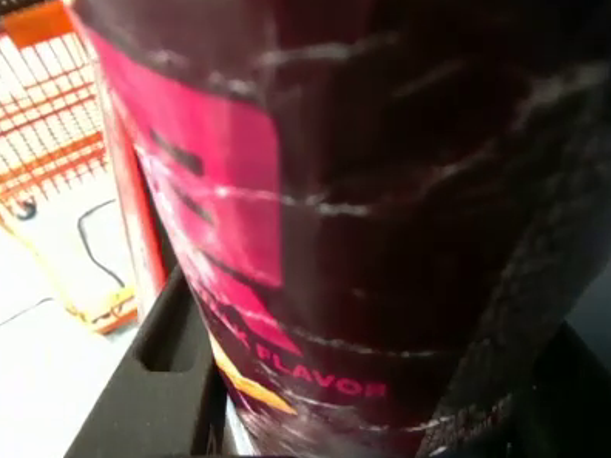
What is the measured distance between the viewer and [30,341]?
4.299 ft

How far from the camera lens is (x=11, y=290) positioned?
1364mm

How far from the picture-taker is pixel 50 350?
4.241 feet

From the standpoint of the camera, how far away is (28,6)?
1.978ft

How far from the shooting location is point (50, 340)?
1310mm

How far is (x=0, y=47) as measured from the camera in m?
0.670
